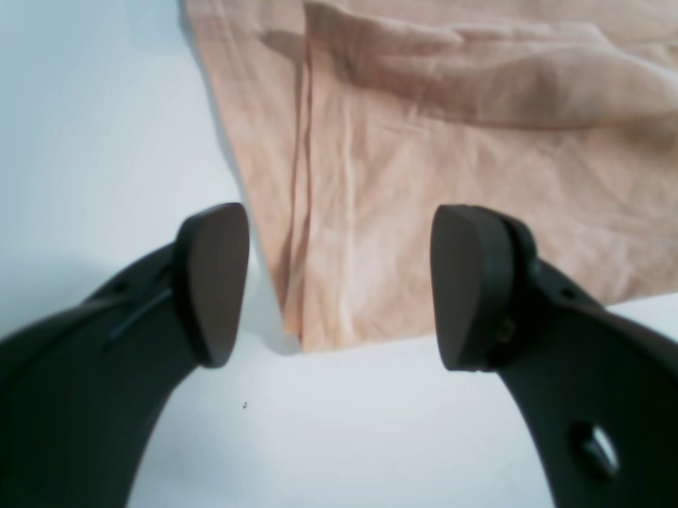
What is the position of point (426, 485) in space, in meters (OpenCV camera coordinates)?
(0.036, 0.095, 0.155)

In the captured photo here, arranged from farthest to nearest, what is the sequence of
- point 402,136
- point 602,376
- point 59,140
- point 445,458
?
1. point 59,140
2. point 402,136
3. point 445,458
4. point 602,376

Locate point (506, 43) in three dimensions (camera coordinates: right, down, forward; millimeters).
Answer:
(76, -96, 172)

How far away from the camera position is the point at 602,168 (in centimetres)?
16.8

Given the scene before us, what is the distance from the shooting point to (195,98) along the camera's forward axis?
0.21m

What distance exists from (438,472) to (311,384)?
6.4cm

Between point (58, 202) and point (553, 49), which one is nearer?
point (553, 49)

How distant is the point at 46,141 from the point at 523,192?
0.26 m

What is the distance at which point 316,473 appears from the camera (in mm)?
164

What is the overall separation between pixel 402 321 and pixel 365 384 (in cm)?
3.3

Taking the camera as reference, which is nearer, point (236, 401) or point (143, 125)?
point (236, 401)

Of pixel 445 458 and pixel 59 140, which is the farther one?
pixel 59 140

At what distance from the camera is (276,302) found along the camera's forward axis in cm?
18.1

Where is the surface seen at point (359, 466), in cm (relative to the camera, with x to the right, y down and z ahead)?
(0.9, 9.1, 16.2)

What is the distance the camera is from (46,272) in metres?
0.20

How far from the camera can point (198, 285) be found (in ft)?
0.28

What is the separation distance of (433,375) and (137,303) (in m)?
0.13

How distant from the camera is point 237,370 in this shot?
0.18m

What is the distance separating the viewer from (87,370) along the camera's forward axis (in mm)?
62

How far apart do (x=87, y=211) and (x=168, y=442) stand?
0.417ft

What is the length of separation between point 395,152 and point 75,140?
0.18 m

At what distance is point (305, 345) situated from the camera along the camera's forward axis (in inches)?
6.87

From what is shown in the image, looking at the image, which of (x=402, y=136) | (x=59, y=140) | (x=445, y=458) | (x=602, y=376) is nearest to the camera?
(x=602, y=376)
